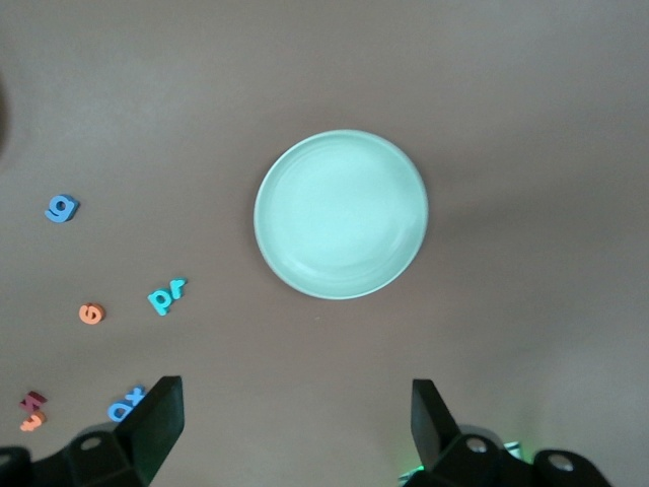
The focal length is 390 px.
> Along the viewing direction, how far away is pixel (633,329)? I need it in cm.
56 centimetres.
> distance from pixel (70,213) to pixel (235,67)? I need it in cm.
25 centimetres.
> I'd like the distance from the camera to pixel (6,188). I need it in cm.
44 centimetres.
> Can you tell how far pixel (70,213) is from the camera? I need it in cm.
45 centimetres.
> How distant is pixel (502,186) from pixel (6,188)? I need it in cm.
58 centimetres.
